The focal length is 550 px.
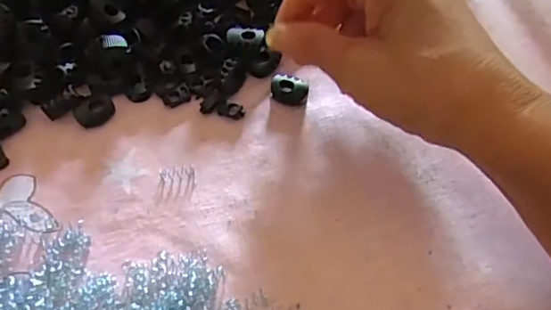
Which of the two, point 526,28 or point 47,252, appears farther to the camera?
point 526,28

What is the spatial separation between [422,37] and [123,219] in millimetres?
175

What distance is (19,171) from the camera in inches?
11.75

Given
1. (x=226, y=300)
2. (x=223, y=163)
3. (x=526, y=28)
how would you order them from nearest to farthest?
(x=226, y=300) → (x=223, y=163) → (x=526, y=28)

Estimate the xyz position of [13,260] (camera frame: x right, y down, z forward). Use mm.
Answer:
(-132, 53, 278)

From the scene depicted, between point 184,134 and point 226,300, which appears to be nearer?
point 226,300

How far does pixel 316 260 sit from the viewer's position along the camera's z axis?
0.285m

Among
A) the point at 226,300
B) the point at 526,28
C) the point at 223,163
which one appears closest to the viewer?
the point at 226,300

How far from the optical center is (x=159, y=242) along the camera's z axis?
28.5 centimetres

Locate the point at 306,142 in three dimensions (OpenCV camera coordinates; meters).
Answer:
(0.017, -0.007, 0.309)

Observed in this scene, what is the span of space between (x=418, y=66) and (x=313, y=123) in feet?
0.294

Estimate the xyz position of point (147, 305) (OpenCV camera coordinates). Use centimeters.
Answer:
(-6.2, 7.3, 26.6)

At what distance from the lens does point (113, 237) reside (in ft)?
0.941

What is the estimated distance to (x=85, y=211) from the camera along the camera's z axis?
292 mm

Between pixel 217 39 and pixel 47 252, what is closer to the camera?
pixel 47 252

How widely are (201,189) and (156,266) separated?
0.047 m

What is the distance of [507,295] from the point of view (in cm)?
28.1

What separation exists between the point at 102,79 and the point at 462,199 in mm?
210

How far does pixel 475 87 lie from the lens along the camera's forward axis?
0.230 m

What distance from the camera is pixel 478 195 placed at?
0.298 m

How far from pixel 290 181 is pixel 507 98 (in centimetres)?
12.0

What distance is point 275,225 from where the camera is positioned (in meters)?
0.291

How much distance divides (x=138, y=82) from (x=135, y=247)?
0.308 ft
